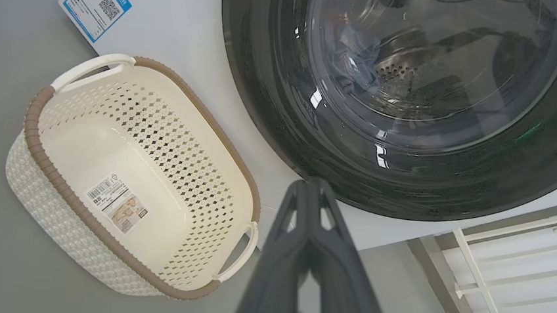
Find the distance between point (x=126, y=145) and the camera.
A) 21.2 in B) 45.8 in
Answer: A
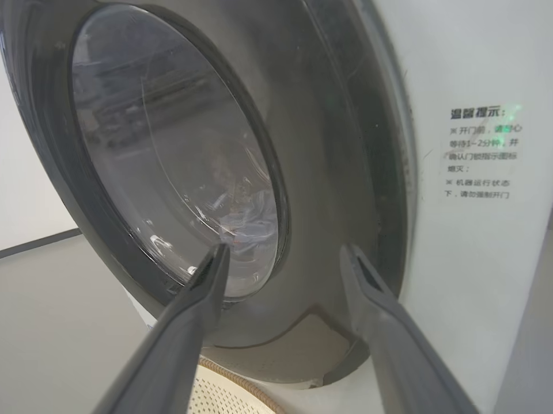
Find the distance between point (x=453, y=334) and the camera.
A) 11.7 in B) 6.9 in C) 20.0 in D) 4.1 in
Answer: B
